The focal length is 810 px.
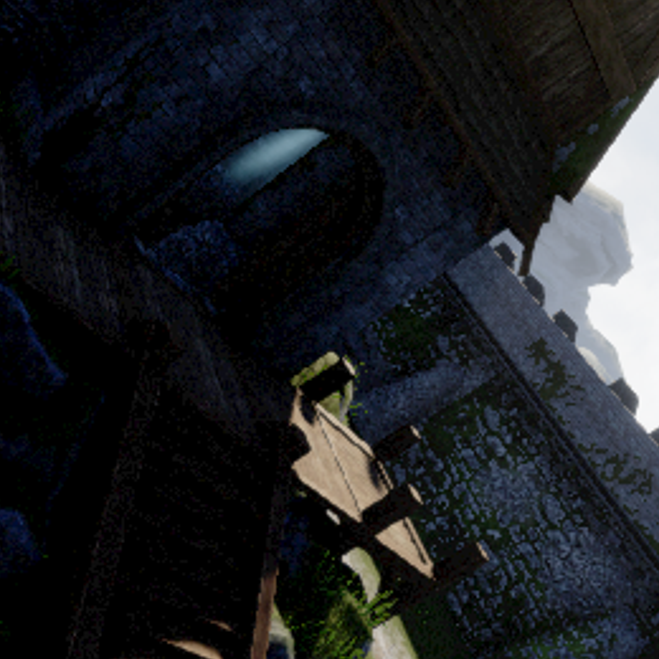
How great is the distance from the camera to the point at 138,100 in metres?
10.1

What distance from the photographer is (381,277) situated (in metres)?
13.9

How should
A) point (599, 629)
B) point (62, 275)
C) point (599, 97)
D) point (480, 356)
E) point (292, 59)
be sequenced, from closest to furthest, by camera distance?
point (62, 275)
point (292, 59)
point (599, 97)
point (599, 629)
point (480, 356)

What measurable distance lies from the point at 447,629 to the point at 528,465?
27.5 ft

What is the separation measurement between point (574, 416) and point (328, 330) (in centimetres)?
2430

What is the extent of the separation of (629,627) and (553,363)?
441 inches

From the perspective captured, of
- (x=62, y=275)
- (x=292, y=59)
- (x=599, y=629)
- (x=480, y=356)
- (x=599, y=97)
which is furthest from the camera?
(x=480, y=356)

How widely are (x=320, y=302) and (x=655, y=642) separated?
77.6 feet

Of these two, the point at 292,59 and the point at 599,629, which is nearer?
the point at 292,59

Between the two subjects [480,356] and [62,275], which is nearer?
[62,275]

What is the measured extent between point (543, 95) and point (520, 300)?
28264 millimetres

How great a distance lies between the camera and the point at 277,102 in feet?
35.8

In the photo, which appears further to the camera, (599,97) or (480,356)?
(480,356)

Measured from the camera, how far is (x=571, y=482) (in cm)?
3531

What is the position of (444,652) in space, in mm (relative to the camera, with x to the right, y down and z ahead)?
(3707, 10972, 29248)

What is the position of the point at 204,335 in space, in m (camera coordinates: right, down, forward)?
(-2.02, 0.07, 12.55)

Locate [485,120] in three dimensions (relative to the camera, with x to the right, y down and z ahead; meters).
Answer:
(2.13, -3.00, 11.78)

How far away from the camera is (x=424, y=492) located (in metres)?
38.2

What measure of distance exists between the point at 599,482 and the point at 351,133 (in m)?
26.4

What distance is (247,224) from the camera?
16.1 meters

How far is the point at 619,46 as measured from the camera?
40.5ft

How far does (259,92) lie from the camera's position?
10.7 meters

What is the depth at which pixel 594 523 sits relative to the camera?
34089mm
